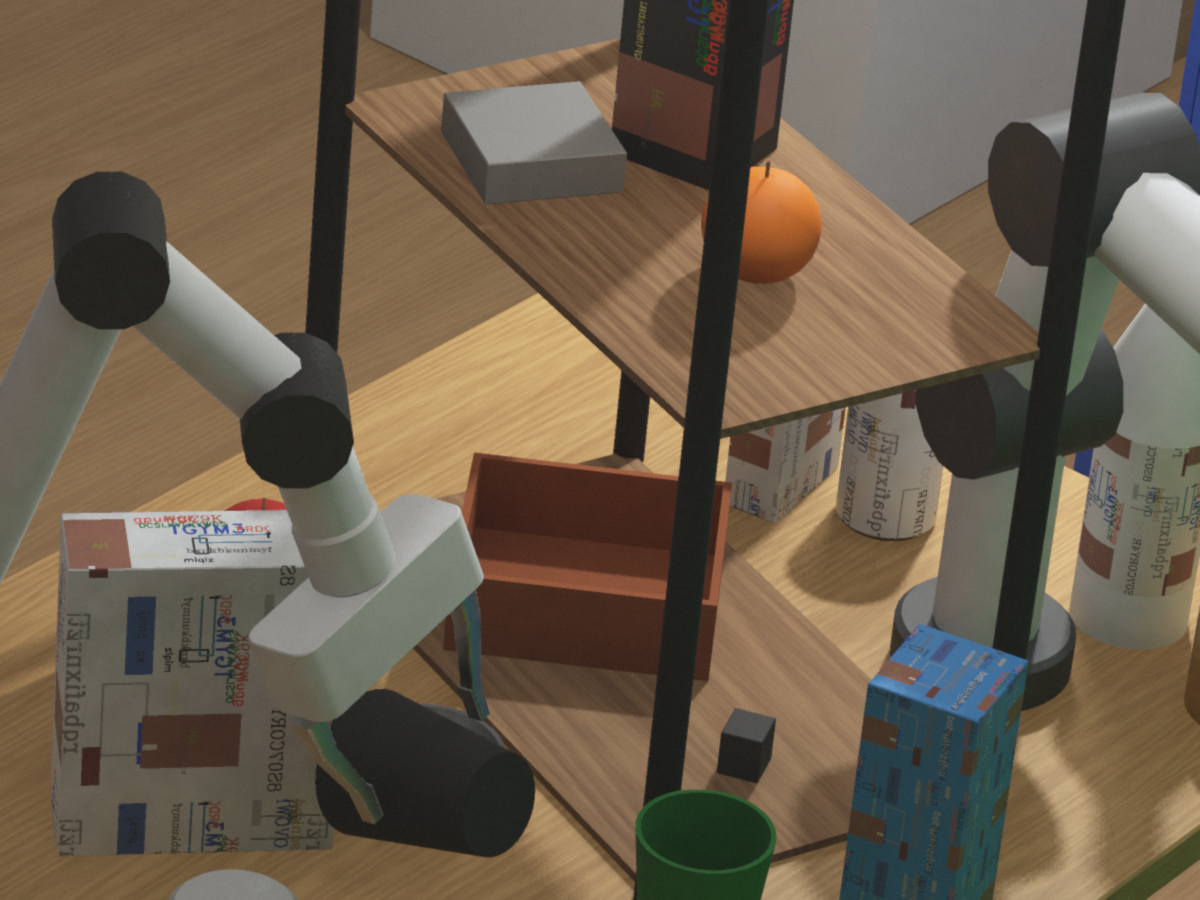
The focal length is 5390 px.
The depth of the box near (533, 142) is 318 cm.
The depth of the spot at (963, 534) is 329 cm.
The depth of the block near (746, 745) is 322 cm.
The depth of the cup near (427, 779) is 297 cm.
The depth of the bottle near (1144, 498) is 334 cm.
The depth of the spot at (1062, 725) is 332 cm.
